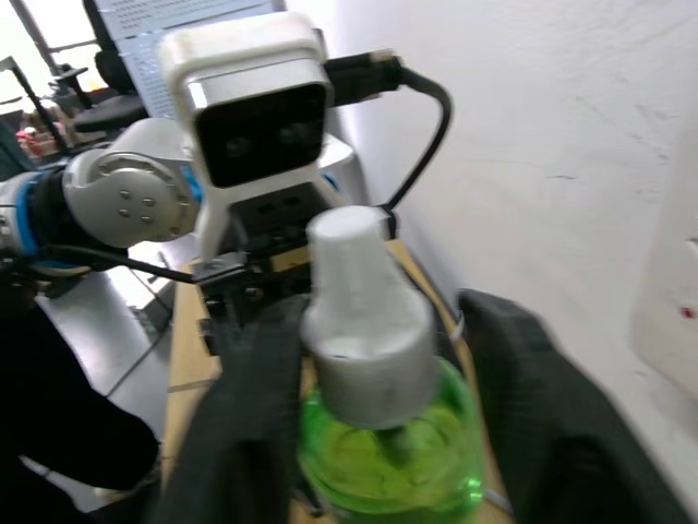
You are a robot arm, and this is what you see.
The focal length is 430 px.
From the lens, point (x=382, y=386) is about 8.3 cm away.
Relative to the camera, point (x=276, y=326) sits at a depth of 7.8 cm.
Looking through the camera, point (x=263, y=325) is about 7.9 cm away.
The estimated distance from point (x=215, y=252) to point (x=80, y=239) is 12.6 cm.
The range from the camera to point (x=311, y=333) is 8.4 cm.
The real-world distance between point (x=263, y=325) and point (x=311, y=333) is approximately 1.0 cm.
